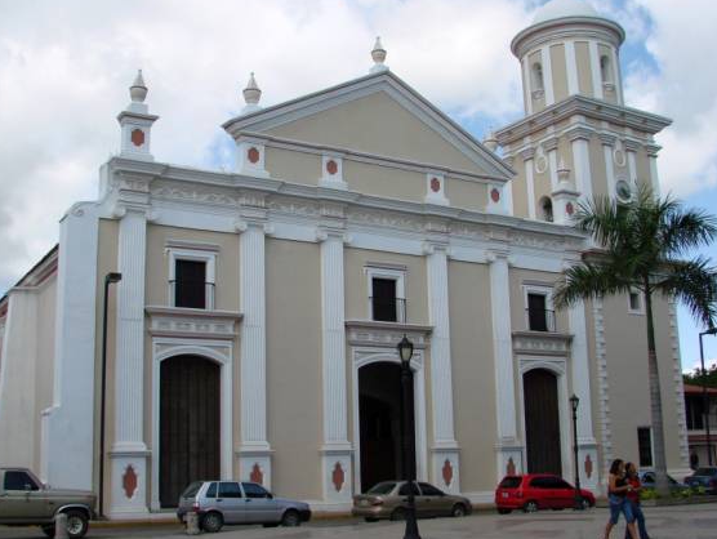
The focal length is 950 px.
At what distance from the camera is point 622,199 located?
3912cm

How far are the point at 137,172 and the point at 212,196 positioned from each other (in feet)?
8.47

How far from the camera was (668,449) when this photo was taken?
37.5m

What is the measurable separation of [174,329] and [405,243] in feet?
29.5

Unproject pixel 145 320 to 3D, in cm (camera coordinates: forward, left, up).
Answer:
(2635, 597, -142)

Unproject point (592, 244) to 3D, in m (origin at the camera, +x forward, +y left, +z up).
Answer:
(37.10, -9.13, 0.98)

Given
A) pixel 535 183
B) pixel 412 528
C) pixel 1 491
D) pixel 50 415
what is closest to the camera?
pixel 412 528

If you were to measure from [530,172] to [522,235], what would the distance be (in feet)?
21.6

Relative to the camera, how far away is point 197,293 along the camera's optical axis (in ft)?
90.8

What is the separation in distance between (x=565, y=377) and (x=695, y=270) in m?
7.29

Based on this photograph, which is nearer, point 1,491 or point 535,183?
point 1,491

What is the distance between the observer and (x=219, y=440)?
27211mm

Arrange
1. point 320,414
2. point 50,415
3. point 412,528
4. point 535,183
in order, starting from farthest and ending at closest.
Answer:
point 535,183
point 320,414
point 50,415
point 412,528

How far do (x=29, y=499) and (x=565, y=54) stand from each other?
28671 millimetres

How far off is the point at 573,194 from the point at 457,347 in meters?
9.10

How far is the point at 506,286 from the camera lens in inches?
1332

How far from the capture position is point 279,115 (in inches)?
1181

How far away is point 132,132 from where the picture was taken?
27.2 metres

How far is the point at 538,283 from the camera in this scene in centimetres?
3513

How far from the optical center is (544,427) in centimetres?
3424

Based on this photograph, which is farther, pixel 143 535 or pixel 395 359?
pixel 395 359

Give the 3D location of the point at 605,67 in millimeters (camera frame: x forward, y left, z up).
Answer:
(40182, -10455, 8549)

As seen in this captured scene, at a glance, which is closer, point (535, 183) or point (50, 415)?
point (50, 415)
